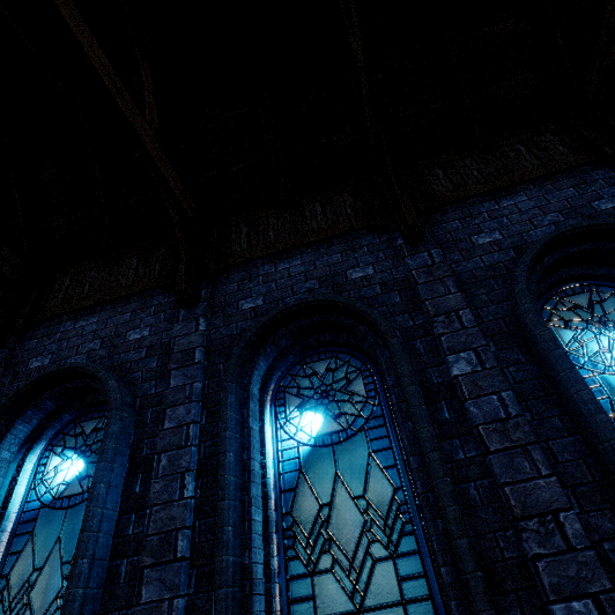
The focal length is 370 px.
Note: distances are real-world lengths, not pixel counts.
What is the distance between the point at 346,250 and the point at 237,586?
3755mm

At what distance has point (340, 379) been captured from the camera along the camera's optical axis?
4.15 meters

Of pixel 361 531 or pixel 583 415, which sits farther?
pixel 361 531

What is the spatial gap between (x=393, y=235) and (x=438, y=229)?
570mm

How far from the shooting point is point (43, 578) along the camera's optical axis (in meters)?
3.66

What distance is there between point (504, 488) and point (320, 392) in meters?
2.04

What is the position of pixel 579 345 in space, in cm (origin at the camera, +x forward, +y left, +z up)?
(362, -281, -39)

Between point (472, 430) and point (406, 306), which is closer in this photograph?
point (472, 430)

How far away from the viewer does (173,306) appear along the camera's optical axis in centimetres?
513

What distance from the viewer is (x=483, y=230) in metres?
4.46

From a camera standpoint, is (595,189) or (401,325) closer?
(401,325)

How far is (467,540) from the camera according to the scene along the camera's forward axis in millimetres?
2353

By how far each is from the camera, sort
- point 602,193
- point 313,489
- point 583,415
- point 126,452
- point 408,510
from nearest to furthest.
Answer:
point 583,415 < point 408,510 < point 313,489 < point 126,452 < point 602,193

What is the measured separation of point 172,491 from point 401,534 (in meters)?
2.08

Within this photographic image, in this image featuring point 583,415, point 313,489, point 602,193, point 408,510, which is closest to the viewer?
point 583,415

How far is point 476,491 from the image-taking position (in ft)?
8.95

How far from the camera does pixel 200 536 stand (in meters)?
3.11

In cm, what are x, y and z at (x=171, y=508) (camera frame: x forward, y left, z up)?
(328, 120, -179)

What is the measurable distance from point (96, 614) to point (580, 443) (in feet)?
13.5

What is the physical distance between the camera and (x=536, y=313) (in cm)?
325

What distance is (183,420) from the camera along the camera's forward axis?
12.6ft

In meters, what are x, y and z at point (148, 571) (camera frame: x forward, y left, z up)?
(2.99, 1.29, -2.17)

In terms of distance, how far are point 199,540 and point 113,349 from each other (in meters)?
2.79
